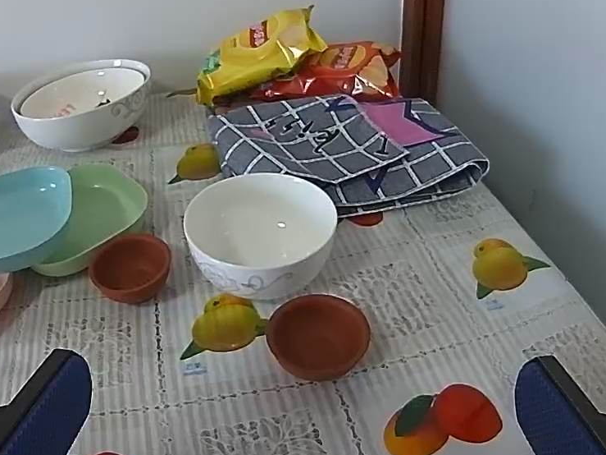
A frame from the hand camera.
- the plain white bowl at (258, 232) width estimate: 11.8 centimetres
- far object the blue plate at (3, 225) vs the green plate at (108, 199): the green plate
